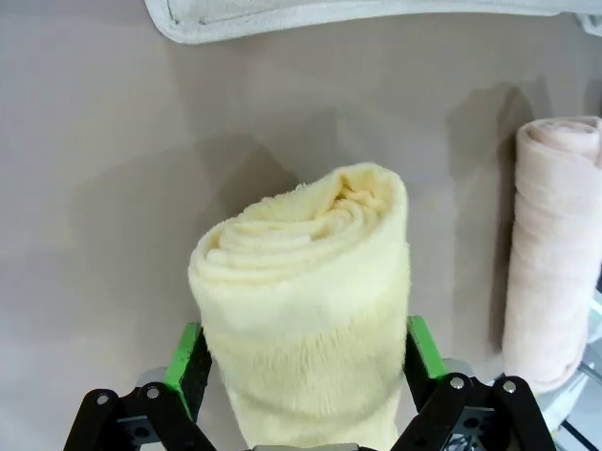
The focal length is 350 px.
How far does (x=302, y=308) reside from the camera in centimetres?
9.3

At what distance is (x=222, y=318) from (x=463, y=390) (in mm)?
77

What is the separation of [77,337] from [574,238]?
0.28 m

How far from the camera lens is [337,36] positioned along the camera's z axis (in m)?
0.14

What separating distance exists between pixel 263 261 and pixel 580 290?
0.22 m

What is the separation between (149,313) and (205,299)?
6.8cm

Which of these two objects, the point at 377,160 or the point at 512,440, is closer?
the point at 512,440

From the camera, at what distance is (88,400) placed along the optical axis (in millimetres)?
82

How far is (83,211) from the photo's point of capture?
0.13m

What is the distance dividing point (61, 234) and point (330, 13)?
0.15m

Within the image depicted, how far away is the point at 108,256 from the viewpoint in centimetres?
13.5

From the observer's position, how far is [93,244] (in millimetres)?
131

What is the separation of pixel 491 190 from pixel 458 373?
0.14m

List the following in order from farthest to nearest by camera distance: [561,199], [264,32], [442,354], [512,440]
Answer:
[442,354] → [561,199] → [264,32] → [512,440]

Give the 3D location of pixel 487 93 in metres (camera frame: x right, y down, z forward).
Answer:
(0.112, -0.080, 0.176)

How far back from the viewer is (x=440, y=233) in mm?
192

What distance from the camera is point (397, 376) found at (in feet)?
0.39

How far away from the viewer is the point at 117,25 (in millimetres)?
109

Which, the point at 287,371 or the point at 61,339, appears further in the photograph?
the point at 61,339

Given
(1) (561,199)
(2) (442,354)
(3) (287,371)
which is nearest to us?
(3) (287,371)

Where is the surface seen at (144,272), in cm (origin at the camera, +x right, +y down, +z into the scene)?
(-6.9, 2.1, 14.2)

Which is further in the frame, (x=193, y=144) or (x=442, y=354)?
(x=442, y=354)

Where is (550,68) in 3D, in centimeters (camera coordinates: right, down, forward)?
(18.5, -11.8, 19.0)
